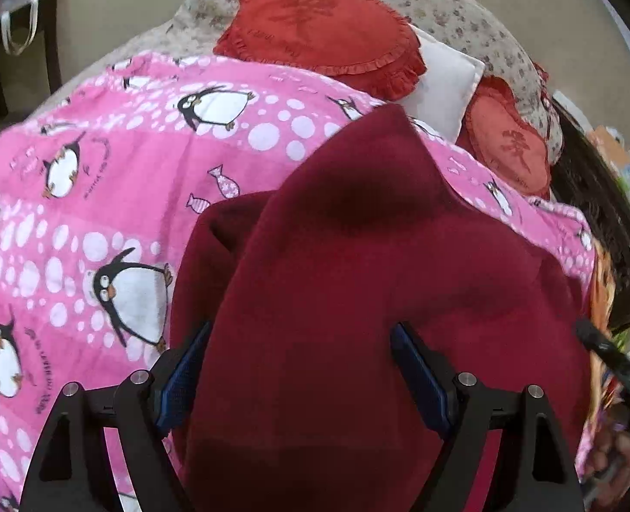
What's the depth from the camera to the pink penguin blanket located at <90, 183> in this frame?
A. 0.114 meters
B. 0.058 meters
A. 0.114 meters
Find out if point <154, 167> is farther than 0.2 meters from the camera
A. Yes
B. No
B. No
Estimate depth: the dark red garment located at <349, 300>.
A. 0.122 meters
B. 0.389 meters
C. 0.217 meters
A. 0.122 meters
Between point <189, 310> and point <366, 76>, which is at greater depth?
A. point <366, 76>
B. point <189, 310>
A. point <366, 76>
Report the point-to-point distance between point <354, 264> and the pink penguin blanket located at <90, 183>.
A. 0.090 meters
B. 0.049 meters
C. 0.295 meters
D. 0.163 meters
D. 0.163 meters
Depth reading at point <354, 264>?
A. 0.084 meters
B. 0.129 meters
B. 0.129 meters
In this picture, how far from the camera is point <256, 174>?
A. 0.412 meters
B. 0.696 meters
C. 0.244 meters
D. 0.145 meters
D. 0.145 meters
